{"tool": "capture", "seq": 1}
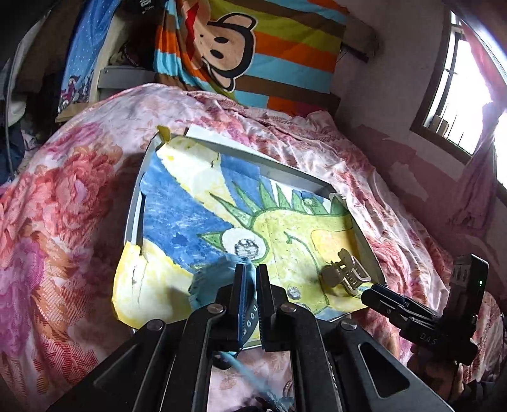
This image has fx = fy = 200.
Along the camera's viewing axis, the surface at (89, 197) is 16.8cm out.
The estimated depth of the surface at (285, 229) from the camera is 26.9cm.
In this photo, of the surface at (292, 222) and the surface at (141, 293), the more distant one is the surface at (292, 222).
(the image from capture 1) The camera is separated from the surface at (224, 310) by 7.2cm.
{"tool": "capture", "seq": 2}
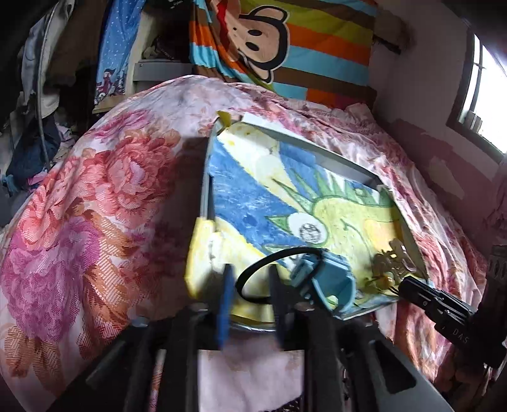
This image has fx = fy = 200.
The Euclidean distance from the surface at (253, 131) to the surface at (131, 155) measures 17.2cm.
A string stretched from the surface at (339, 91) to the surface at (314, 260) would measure 164.1cm.
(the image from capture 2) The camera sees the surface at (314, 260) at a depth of 14.4cm.
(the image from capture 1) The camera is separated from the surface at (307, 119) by 134.6cm.
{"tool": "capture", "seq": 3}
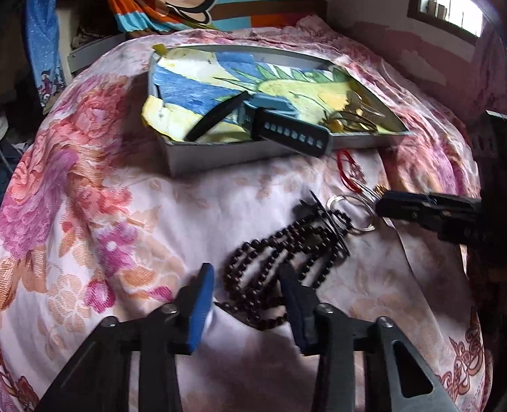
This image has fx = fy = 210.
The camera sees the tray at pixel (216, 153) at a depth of 15.0cm.
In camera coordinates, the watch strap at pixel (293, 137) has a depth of 11.7cm.
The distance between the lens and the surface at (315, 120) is 23.7cm.
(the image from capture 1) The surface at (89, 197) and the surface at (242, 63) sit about 144.7cm from each other.
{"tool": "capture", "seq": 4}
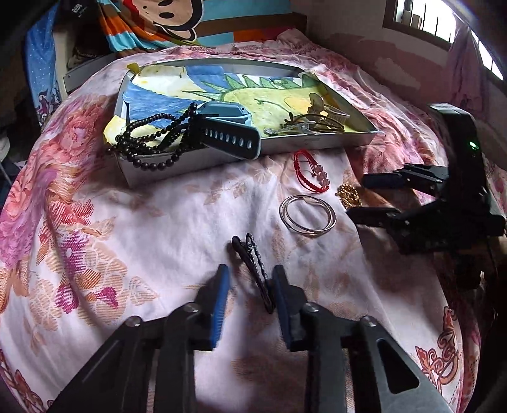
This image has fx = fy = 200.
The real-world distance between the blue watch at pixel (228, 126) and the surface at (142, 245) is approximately 9.4cm.
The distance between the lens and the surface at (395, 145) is 23.9cm.
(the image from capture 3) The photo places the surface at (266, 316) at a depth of 9.9cm.
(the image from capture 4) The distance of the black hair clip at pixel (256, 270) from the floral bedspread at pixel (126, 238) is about 9.3cm.
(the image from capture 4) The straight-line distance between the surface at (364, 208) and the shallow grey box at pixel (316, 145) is 9.0cm.
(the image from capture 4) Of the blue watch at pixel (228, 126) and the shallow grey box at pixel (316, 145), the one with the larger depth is the shallow grey box.
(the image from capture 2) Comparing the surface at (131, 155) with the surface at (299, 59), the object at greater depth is the surface at (299, 59).
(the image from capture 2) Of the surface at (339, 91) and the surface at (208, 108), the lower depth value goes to the surface at (208, 108).
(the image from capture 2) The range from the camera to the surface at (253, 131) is 25.9cm.
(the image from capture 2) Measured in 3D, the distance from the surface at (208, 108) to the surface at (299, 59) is 133.4cm.
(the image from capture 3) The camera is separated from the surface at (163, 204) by 13.7cm.
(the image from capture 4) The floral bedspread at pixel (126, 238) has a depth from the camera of 11.6cm.
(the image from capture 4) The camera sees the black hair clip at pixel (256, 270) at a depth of 12.0cm.
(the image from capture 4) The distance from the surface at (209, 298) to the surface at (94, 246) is 8.2cm.
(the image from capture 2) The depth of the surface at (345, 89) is 117.7cm.
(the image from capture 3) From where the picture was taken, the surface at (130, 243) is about 9.9cm away.
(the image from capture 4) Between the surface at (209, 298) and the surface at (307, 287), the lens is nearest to the surface at (209, 298).
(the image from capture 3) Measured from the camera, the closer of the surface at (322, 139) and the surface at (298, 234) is the surface at (322, 139).
